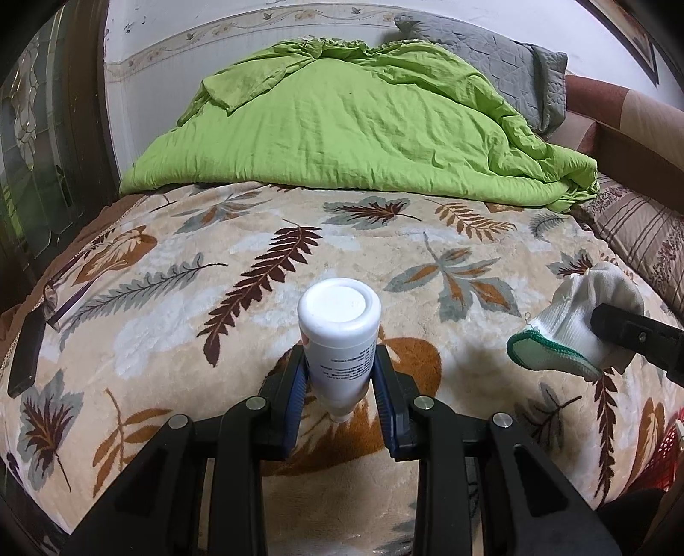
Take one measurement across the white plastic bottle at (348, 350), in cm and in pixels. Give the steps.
True size ≈ 2.6 cm
Edges: (303, 346), (374, 353)
Size in the image = √((374 − 303)² + (353 − 346)²) = 71 px
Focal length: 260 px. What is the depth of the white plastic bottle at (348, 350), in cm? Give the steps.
Depth = focal length × true size ÷ size in the image = 260 × 2.6 ÷ 71 = 9.5 cm
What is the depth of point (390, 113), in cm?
50.5
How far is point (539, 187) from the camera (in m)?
0.468
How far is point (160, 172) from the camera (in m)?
0.448
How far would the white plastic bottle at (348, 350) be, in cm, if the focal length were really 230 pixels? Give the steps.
Depth = focal length × true size ÷ size in the image = 230 × 2.6 ÷ 71 = 8.4 cm
